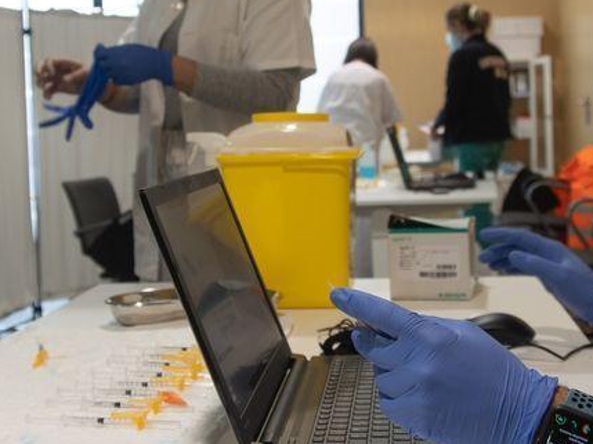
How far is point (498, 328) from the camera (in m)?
1.317
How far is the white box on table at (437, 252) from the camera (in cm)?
163.5
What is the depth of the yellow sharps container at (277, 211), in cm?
161.9
